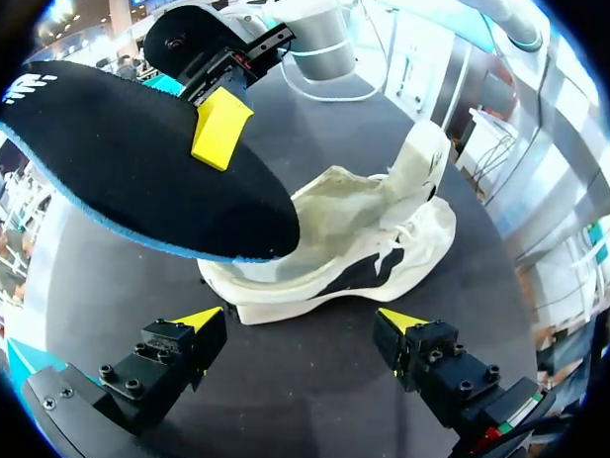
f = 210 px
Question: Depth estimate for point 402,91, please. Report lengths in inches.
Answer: 95.3 inches

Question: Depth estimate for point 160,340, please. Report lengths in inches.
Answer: 2.1 inches

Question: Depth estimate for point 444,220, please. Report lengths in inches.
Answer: 8.0 inches

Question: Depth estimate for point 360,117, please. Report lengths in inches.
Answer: 17.1 inches

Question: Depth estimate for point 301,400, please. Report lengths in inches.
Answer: 6.2 inches

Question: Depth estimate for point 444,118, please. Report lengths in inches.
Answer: 59.8 inches

